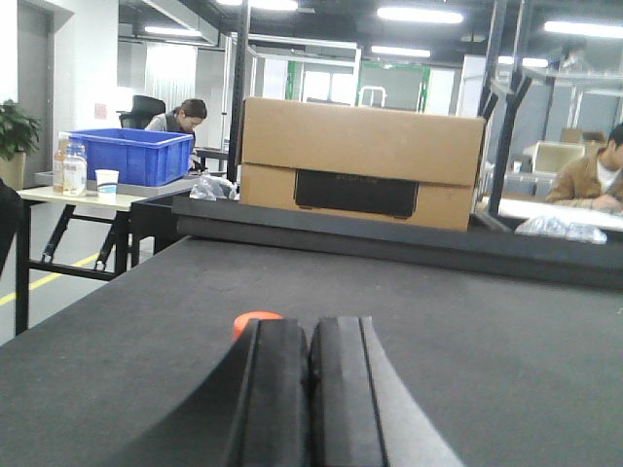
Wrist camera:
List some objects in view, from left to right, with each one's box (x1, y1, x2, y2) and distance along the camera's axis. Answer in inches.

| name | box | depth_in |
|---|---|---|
| clear plastic bottle | [53, 132, 69, 193] | 59.1 |
| clear plastic bottle | [63, 141, 87, 197] | 57.5 |
| blue plastic crate | [71, 128, 193, 187] | 62.2 |
| paper cup | [95, 169, 119, 198] | 59.8 |
| cardboard box | [240, 98, 484, 230] | 37.1 |

